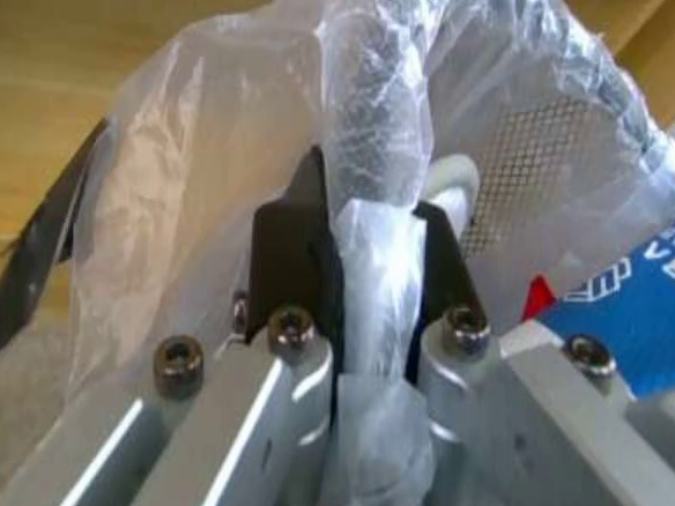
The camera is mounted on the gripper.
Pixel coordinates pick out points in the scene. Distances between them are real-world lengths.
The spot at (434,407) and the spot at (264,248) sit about 3.8 cm from each other.
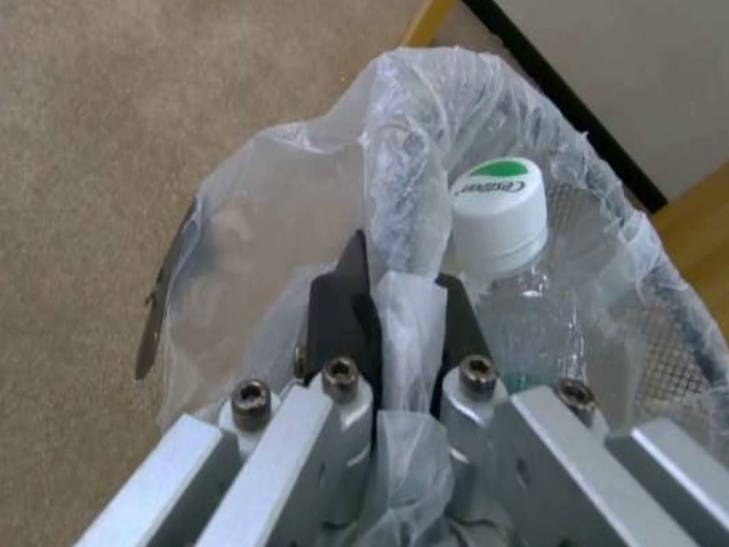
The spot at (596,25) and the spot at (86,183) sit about 118.8 cm from each other.
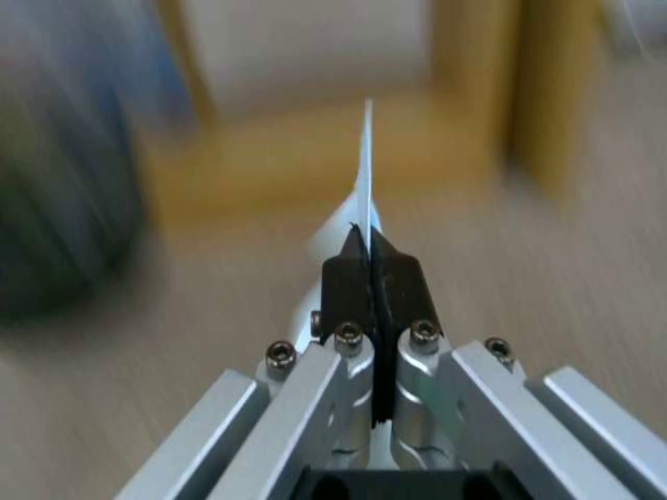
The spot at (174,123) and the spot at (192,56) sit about 15.3 cm from each other.
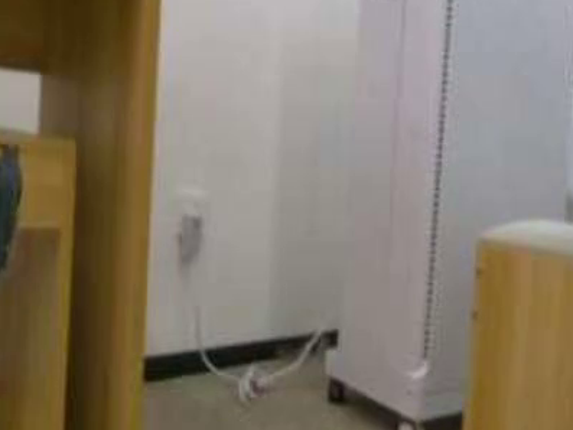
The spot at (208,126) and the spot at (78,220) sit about 78.7 cm from each other.
